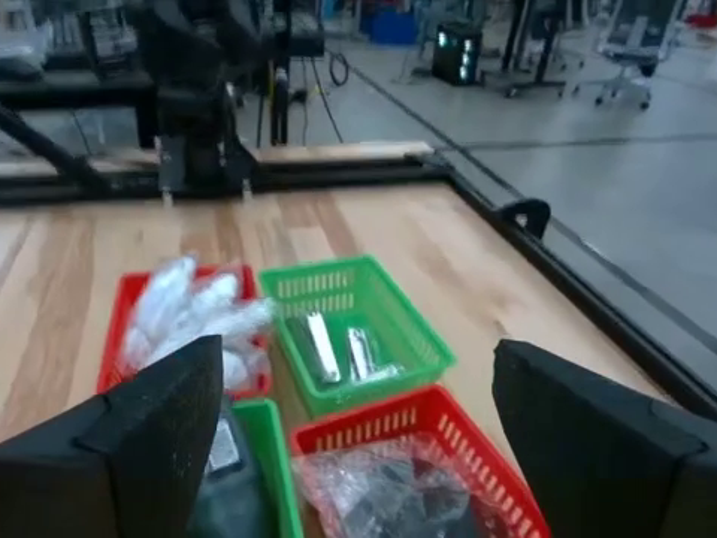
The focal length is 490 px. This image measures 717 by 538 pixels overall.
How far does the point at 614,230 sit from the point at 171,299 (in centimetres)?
279.0

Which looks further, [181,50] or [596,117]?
[596,117]

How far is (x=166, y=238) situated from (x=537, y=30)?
5.394 metres

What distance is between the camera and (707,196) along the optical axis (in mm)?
3156

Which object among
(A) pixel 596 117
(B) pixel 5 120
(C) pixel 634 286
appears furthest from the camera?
(A) pixel 596 117

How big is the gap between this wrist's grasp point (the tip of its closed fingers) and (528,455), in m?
0.039

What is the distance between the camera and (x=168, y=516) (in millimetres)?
75

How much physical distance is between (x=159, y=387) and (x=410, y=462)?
0.820 ft

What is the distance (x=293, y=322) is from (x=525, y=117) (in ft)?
14.272

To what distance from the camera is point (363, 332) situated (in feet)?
1.440

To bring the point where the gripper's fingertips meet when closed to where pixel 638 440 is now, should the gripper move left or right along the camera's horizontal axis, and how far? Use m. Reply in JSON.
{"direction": "right", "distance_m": 0.038}

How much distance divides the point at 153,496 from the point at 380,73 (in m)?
5.352

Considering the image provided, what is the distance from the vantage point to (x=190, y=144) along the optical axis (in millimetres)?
629

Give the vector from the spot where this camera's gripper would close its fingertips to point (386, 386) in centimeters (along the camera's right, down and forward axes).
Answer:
(1.9, 6.2, 22.8)

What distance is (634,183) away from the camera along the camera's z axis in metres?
3.264

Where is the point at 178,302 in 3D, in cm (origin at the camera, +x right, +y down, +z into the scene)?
(-13.7, 2.5, 35.4)

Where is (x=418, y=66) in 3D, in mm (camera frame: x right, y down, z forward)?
(647, -2219, 5392)

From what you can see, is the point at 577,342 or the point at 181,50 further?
the point at 577,342

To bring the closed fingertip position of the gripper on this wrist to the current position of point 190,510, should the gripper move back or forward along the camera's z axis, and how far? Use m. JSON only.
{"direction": "back", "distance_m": 0.024}

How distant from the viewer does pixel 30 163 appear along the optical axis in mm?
676

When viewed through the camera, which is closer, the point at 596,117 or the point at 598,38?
the point at 596,117

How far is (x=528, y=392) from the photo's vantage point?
0.308 ft

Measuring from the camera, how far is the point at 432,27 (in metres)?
5.419

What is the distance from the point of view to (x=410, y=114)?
414.2 centimetres

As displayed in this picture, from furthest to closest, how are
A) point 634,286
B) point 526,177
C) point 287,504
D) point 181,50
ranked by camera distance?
point 526,177
point 634,286
point 181,50
point 287,504

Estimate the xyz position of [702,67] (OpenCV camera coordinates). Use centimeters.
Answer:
(339.8, -199.6, 514.2)

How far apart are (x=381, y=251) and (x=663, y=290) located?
2.112 m
